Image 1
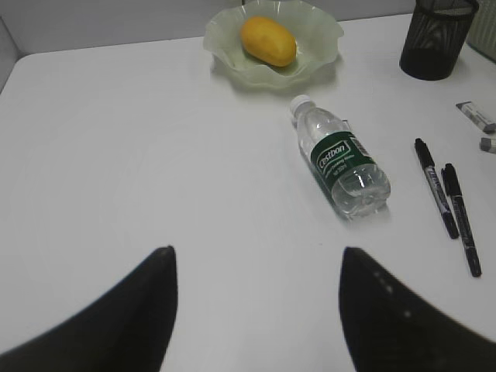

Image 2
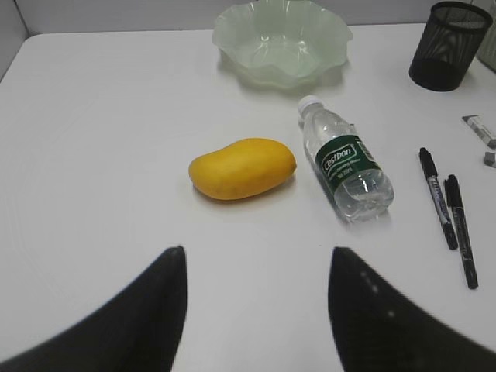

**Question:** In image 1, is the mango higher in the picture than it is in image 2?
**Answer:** Yes

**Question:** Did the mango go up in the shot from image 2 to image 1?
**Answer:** Yes

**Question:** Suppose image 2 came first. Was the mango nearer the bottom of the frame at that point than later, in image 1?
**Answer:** Yes

